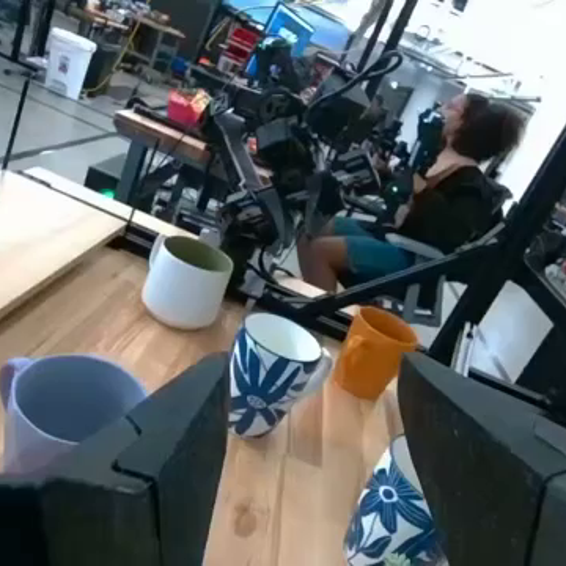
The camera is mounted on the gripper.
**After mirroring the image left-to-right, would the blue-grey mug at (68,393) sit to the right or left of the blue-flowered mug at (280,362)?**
right

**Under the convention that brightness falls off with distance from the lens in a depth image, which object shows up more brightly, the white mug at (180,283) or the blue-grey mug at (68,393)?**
the blue-grey mug

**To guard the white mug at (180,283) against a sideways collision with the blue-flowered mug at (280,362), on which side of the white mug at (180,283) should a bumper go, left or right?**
right

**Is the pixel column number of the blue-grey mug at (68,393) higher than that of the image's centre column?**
no

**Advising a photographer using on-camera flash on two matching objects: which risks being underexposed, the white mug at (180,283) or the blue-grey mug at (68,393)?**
the white mug

